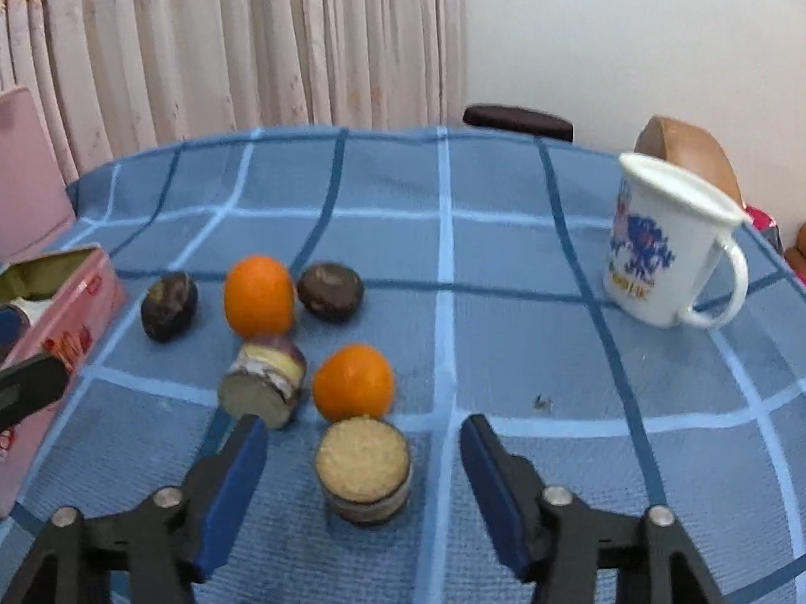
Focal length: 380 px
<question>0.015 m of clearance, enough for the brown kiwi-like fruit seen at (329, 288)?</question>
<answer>No.</answer>
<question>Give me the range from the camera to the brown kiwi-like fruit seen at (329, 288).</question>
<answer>21.4 cm.</answer>
